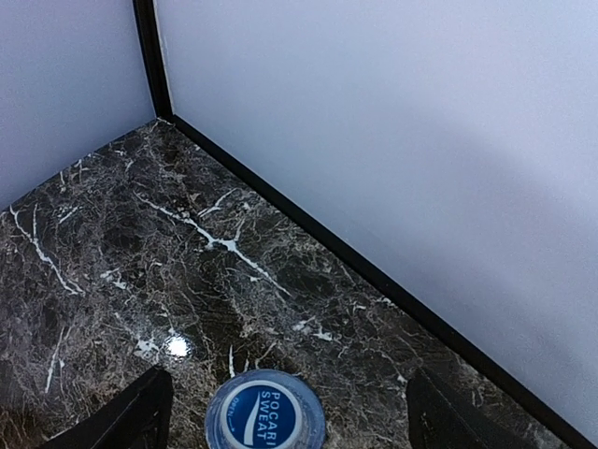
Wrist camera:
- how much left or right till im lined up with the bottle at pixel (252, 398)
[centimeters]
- Left: 1.8 centimeters.
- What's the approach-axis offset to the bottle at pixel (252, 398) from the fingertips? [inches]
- 1.0 inches.
